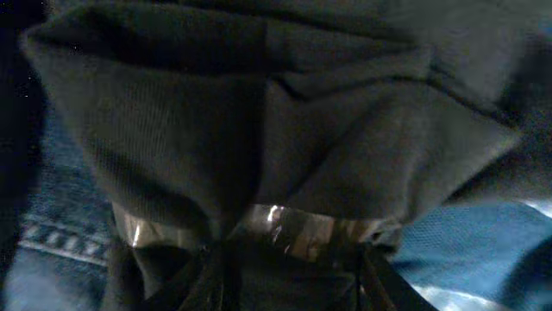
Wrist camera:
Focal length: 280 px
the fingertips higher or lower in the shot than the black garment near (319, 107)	lower
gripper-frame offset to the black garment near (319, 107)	14 millimeters right, 49 millimeters up, 11 millimeters forward
